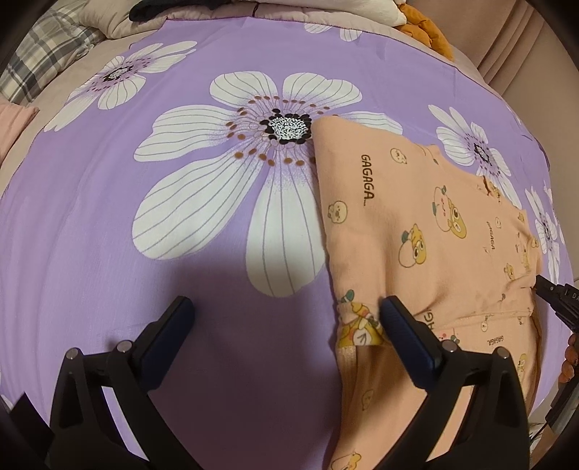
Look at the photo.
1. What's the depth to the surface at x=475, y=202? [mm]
177 millimeters.
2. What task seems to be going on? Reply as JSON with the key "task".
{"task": "folding or handling a piece of clothing on a bed"}
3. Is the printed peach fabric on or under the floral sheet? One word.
On
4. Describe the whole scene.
A peach fabric item with a cartoon duck print lies partly folded on a purple sheet covered in large white flowers. Black gripper fingers reach in from the bottom, and part of another dark gripper shows at the right edge. Other cloths, including a plaid one and an orange one, are bunched along the far side.
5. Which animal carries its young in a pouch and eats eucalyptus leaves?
The koala
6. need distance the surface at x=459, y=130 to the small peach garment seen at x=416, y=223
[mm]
301 millimeters.
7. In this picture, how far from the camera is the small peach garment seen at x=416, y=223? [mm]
121 millimeters.
